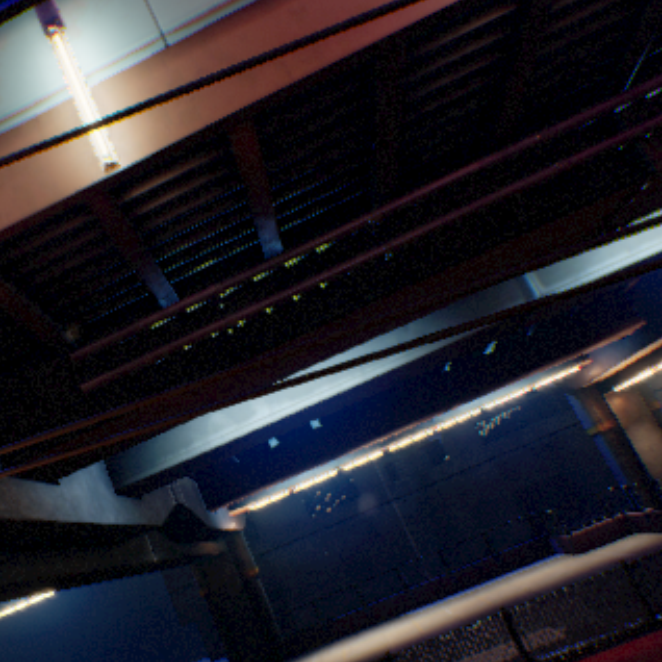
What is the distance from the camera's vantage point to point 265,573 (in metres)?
44.7

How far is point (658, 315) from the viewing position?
86.1 ft

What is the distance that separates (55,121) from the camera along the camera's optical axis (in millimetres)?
7311

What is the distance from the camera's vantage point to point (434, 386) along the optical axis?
26788 millimetres

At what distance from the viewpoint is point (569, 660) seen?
13462mm

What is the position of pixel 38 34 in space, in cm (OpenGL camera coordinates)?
(-341, 341, -761)

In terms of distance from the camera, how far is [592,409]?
120 ft

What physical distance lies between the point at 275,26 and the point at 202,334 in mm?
4169

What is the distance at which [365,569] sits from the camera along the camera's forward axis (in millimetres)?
44608

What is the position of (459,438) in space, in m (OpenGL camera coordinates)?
(8.26, -7.53, -47.20)

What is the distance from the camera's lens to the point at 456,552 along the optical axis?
47.3 meters

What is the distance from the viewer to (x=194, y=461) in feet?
50.9

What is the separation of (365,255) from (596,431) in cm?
2998

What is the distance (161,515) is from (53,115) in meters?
13.2

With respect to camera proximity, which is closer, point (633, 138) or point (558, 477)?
point (633, 138)

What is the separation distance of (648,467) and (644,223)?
3614 cm

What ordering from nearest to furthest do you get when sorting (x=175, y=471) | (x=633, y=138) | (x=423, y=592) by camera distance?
1. (x=633, y=138)
2. (x=175, y=471)
3. (x=423, y=592)

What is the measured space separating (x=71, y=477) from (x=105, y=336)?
4157mm

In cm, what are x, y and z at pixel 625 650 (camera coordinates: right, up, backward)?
(552, -622, -1353)

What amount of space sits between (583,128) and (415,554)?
1511 inches

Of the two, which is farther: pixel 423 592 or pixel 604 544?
pixel 423 592

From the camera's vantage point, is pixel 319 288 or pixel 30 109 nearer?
pixel 30 109

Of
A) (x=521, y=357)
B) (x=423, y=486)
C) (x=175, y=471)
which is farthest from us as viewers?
(x=423, y=486)
